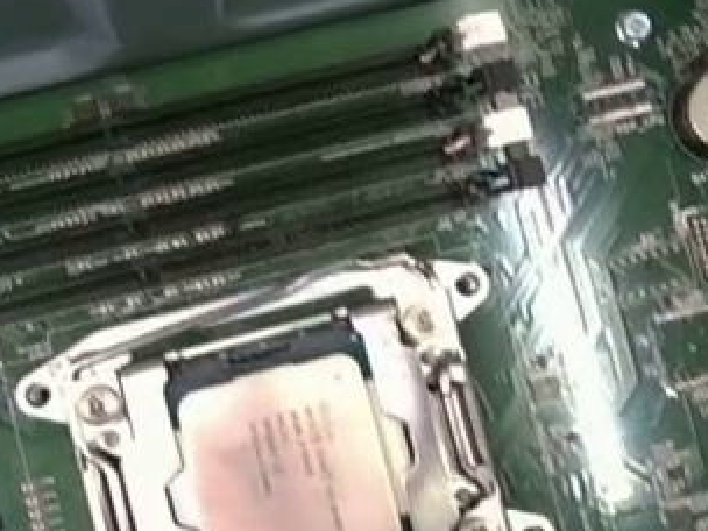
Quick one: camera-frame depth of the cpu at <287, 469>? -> 7.4 inches
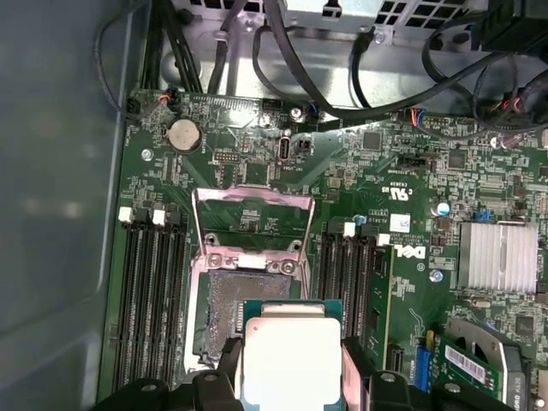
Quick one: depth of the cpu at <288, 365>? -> 5.8 inches
